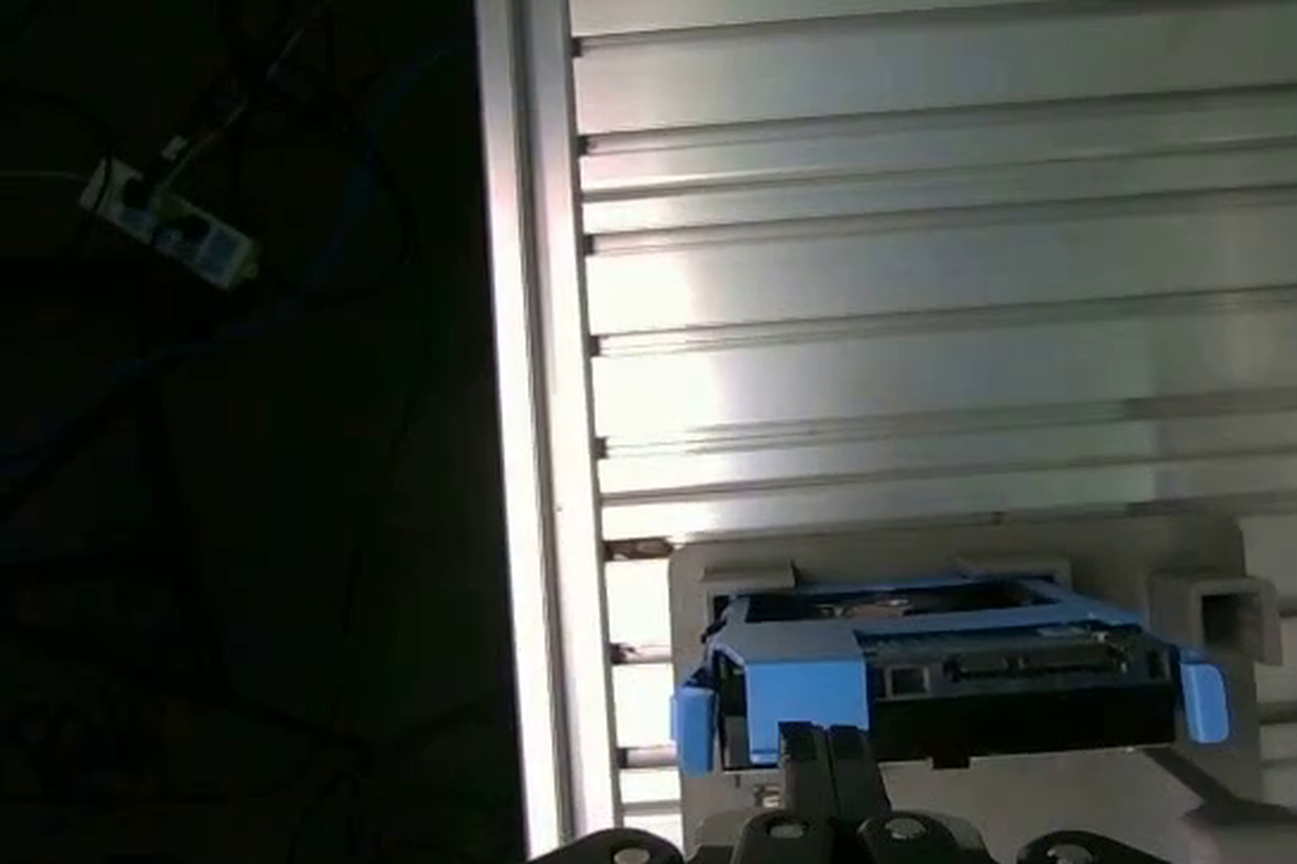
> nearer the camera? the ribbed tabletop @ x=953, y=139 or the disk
The disk.
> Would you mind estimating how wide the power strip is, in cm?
Roughly 7.6 cm.
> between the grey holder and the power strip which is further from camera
The power strip.
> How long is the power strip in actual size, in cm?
Roughly 24.9 cm.
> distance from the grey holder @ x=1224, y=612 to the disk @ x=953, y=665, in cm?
Roughly 17.2 cm.
